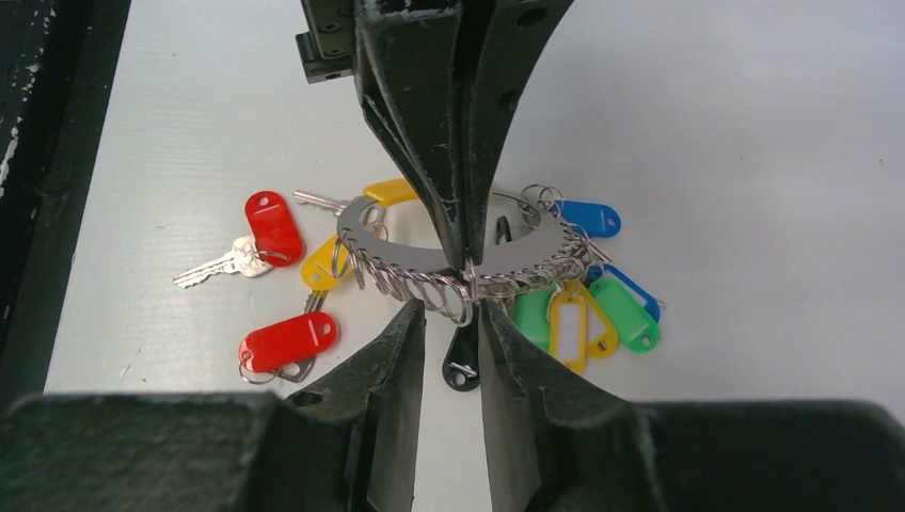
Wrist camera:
If a flashlight at the red-tagged key located at (268,213) were aimed straight at the blue tag located at (598,219), which way across the photo would its beam point, right or left?
[1] left
[2] right
Answer: [2] right
If every pixel's x is replaced by image width minus x, does the blue tag located at (598,219) then sit to the left or right of the silver key located at (240,260)?
[1] right
[2] left
Answer: [2] left
Sharing only one half of the picture, right or left, which half would mostly leave out the silver key located at (240,260)?
[1] left
[2] right
Answer: [2] right
